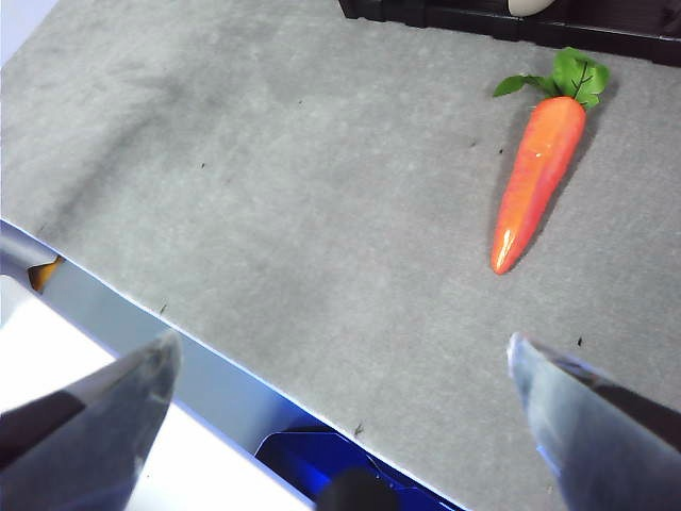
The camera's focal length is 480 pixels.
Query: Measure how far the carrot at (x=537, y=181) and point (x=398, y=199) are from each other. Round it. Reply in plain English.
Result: It's about 11 cm.
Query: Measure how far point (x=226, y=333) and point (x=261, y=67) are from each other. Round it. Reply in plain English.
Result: It's about 31 cm.
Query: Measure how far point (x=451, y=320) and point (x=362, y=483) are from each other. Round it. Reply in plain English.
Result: It's about 19 cm.
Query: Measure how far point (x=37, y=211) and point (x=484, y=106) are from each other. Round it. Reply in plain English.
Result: It's about 51 cm.
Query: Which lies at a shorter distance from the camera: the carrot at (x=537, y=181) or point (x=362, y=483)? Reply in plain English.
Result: Should be point (x=362, y=483).
